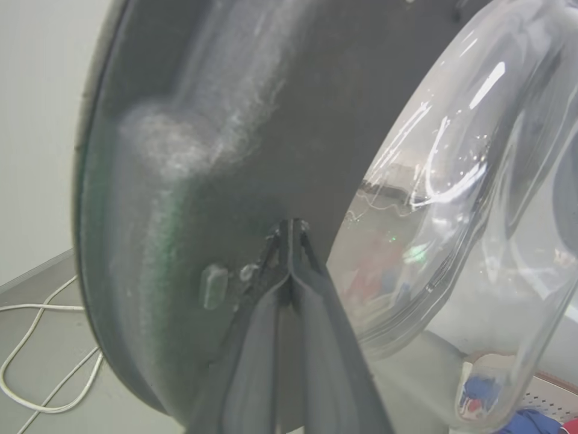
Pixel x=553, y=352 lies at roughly 484 mm from the camera.
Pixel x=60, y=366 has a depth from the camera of 605 mm.
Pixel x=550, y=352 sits 487 mm from the camera.
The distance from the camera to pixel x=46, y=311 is 706 mm.
